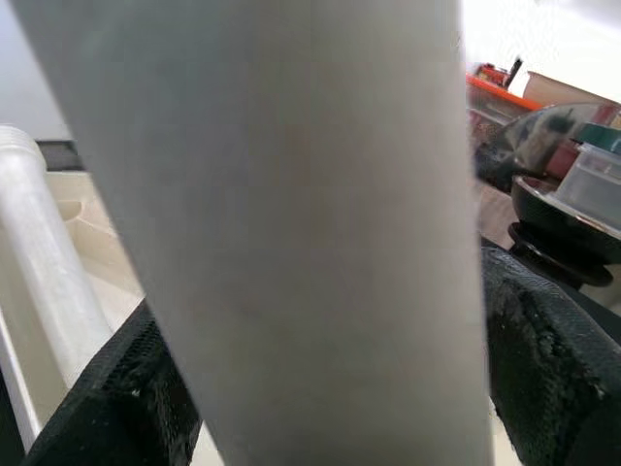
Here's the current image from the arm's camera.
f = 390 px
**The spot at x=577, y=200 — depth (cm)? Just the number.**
90.4

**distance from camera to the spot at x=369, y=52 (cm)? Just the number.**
5.4

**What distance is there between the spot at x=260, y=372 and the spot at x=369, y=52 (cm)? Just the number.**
4.9

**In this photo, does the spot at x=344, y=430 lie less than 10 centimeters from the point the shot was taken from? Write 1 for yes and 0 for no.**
1

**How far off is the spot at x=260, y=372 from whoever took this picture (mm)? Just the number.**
59

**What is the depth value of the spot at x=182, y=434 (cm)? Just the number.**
6.7

